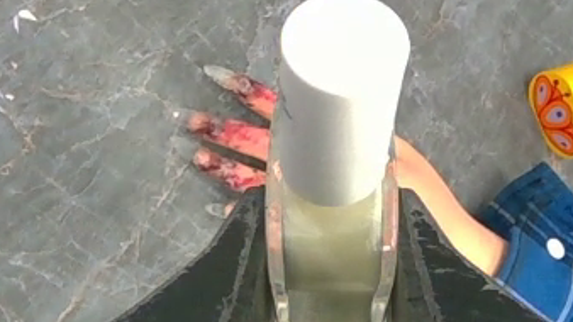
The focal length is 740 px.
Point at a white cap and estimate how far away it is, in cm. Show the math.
Location: (341, 36)
Edge pixels: (280, 95), (397, 102)
Apparent size = √((397 - 280)² + (102 - 95)²) = 117 px
Actual size ≈ 1.4 cm
Depth = focal length · actual size / apparent size = 740 · 1.4 / 117 = 8.9 cm
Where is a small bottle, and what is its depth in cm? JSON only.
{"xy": [331, 188], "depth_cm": 10.2}
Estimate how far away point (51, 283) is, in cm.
32.5
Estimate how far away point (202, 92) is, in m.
0.391
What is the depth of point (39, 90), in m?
0.346
